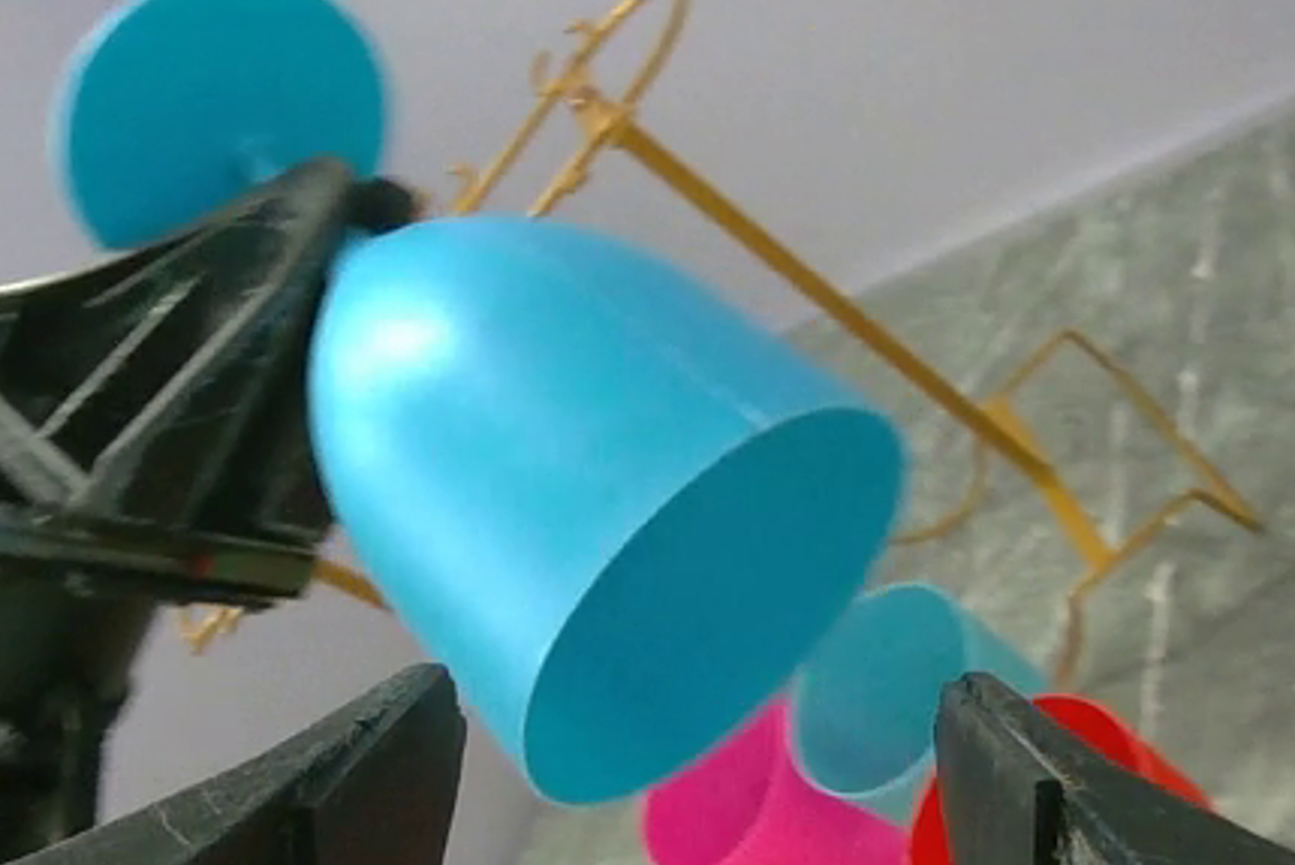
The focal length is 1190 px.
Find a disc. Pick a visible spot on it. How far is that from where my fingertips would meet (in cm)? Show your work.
Where the fingertips would meet: pixel (717, 686), depth ≈ 14.9 cm
Disc: pixel (227, 76), depth ≈ 24.2 cm
Ahead = object depth − fingertip depth = 24.2 − 14.9 = 9.3 cm
Right of the fingertips ≈ -10.3 cm
Down from the fingertips ≈ -11.4 cm
Distance = √(ahead² + right² + down²) = √(9.3² + (-10.3)² + (-11.4)²) = 18.0 cm
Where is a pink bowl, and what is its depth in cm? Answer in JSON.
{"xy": [724, 818], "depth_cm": 49.5}
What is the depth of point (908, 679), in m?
0.460
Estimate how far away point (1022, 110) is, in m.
0.730
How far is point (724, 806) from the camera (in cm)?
49.7
